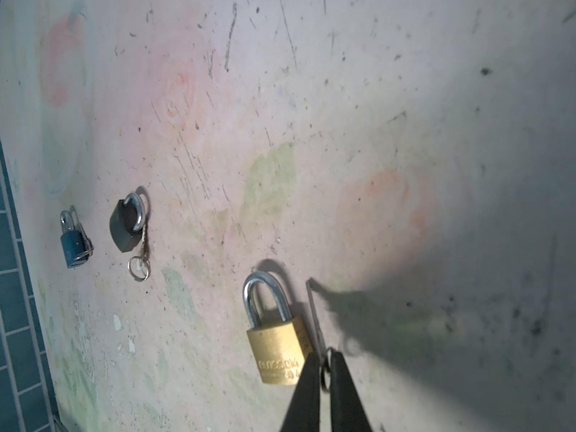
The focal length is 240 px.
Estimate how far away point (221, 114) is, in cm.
13.3
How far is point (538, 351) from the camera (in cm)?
7.1
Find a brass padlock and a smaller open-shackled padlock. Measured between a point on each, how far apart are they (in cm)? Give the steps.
Brass padlock: at (280, 341), depth: about 11.5 cm
Smaller open-shackled padlock: at (129, 216), depth: about 19.3 cm
Difference in the image plane: about 14.5 cm
Depth difference = 19.3 - 11.5 = 7.8 cm
Straight-line distance = sqrt(difference in the image plane^2 + depth difference^2) = sqrt(14.5^2 + 7.8^2) = 16.5 cm
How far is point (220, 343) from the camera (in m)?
0.160
